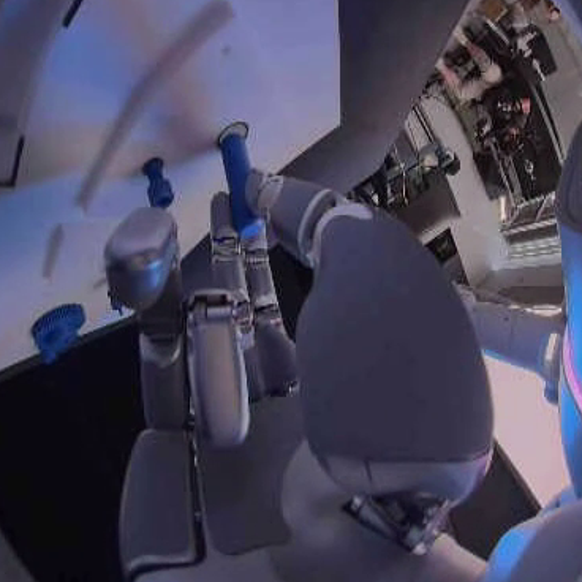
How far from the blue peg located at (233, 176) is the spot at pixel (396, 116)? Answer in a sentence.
Going straight from the spot at pixel (396, 116) to the blue peg located at (233, 176) covers 0.279 m.
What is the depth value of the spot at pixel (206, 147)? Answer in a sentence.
The distance between the lens and the spot at pixel (206, 147) is 0.110 m.
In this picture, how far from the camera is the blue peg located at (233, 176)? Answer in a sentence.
As far as I can tell, the blue peg located at (233, 176) is 0.105 m from the camera.
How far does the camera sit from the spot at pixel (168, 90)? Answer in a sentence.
Along the camera's viewing axis, the spot at pixel (168, 90) is 0.065 m out.
